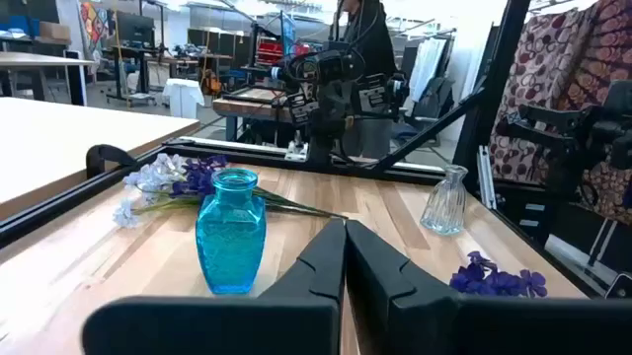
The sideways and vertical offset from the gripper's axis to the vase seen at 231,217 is 0.093m to the left and 0.080m down.
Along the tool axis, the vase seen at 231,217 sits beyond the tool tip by 0.174m.
